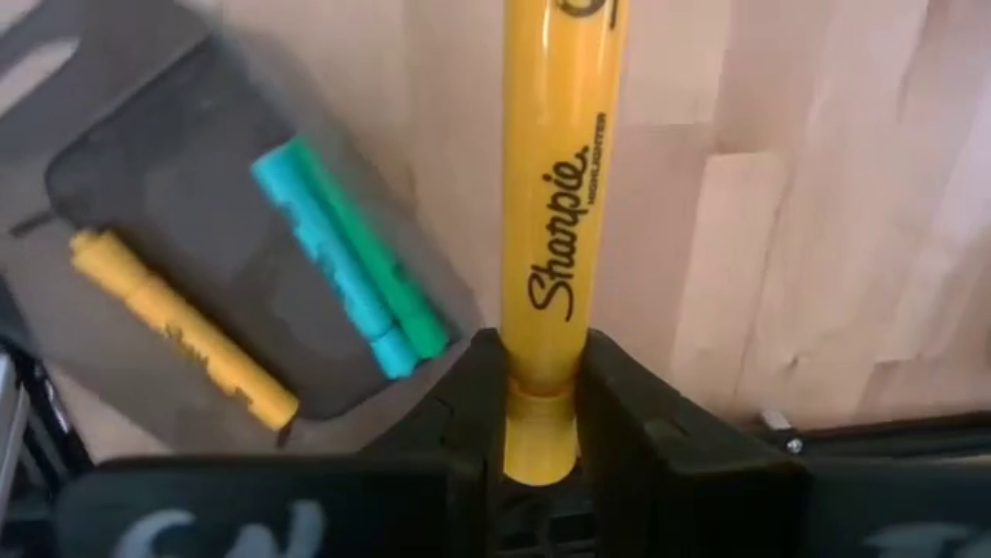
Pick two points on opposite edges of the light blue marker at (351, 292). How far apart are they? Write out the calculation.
Actual size ≈ 11.8 cm
Edge pixels: (266, 155), (403, 375)
Size in pixels = √((403 - 266)² + (375 - 155)²) = 259 px
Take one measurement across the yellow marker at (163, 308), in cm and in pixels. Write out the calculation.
Actual size ≈ 12.1 cm
Edge pixels: (76, 236), (294, 416)
Size in pixels = √((294 - 76)² + (416 - 236)²) = 283 px
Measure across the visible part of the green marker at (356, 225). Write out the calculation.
Actual size ≈ 11.5 cm
Edge pixels: (299, 136), (439, 354)
Size in pixels = √((439 - 299)² + (354 - 136)²) = 259 px
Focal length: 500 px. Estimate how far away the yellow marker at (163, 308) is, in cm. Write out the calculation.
Distance from the camera = focal length · actual size / size in pixels = 500 · 12.1 / 283 = 21.4 cm
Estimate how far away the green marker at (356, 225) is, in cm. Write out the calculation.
Distance from the camera = focal length · actual size / size in pixels = 500 · 11.5 / 259 = 22.2 cm
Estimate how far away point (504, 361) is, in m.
0.087
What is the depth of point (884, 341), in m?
0.306
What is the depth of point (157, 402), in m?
0.259
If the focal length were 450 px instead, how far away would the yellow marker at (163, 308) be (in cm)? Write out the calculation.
Distance from the camera = focal length · actual size / size in pixels = 450 · 12.1 / 283 = 19.2 cm
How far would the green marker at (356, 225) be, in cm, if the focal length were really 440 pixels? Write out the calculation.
Distance from the camera = focal length · actual size / size in pixels = 440 · 11.5 / 259 = 19.5 cm
